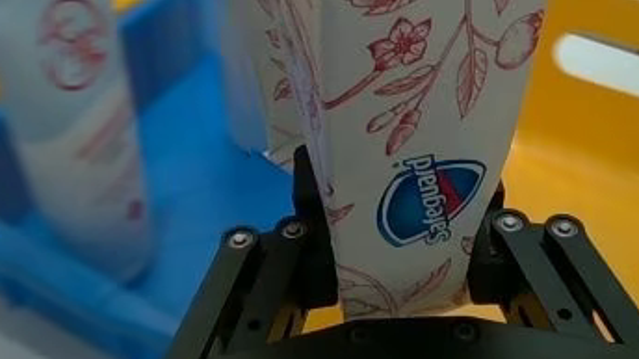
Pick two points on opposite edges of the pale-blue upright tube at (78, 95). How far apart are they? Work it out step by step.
Physical size ≈ 5.6 cm
Endpoints: (3, 110), (131, 85)
Size in pixels = √((131 - 3)² + (110 - 85)²) = 130 px
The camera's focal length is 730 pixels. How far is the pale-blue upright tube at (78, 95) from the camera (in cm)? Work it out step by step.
Depth = focal length · physical size / size in pixels = 730 · 5.6 / 130 = 31.4 cm
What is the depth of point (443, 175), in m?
0.125
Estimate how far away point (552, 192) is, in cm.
39.4
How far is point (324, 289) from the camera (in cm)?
14.8
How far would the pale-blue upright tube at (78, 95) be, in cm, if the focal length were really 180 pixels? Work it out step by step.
Depth = focal length · physical size / size in pixels = 180 · 5.6 / 130 = 7.8 cm
